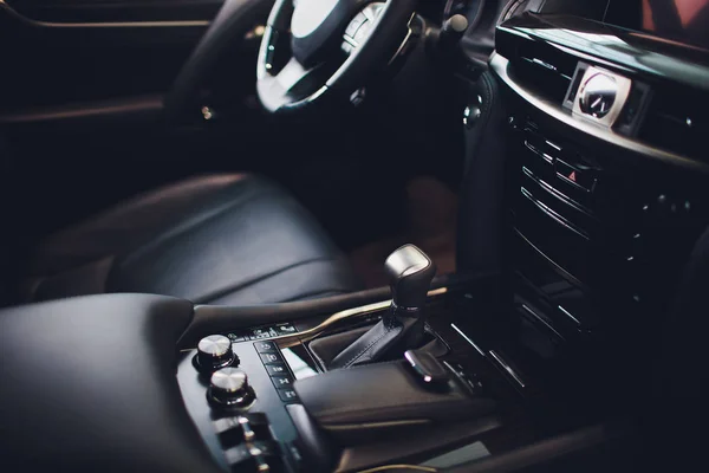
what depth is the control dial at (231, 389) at Depth: 109.8cm.
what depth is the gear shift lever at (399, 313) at Depth: 122.6cm.
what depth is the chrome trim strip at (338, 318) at Depth: 131.6cm.
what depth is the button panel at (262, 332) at Depth: 126.7cm.
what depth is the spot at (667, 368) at Depth: 110.1cm.
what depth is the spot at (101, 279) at Depth: 150.3cm.
